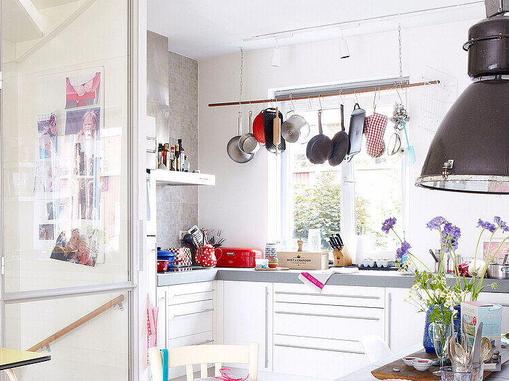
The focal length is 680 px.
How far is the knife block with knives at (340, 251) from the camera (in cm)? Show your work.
Edges: (336, 232), (343, 266)
Physical size ≈ 27.4 cm
Size in pixels = √((343 - 336)² + (266 - 232)²) = 35 px
Distance = focal length · physical size / size in pixels = 680 · 27.4 / 35 = 532.3 cm
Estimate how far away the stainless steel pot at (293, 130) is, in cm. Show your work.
Edges: (294, 113), (294, 143)
Physical size ≈ 23.9 cm
Size in pixels = 143 - 113 = 30 px
Distance = focal length · physical size / size in pixels = 680 · 23.9 / 30 = 541.7 cm
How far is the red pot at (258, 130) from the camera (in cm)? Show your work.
Edges: (259, 112), (262, 145)
Physical size ≈ 27.9 cm
Size in pixels = √((262 - 259)² + (145 - 112)²) = 33 px
Distance = focal length · physical size / size in pixels = 680 · 27.9 / 33 = 574.9 cm
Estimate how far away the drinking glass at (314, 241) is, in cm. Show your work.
Edges: (314, 228), (314, 251)
Physical size ≈ 19.4 cm
Size in pixels = 251 - 228 = 23 px
Distance = focal length · physical size / size in pixels = 680 · 19.4 / 23 = 573.6 cm
